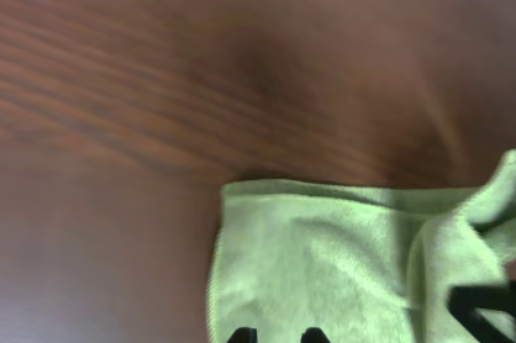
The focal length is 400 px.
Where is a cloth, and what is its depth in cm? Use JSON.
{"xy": [342, 258], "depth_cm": 30.0}
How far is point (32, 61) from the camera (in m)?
0.244
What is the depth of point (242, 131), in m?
0.285
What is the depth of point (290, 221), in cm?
28.9
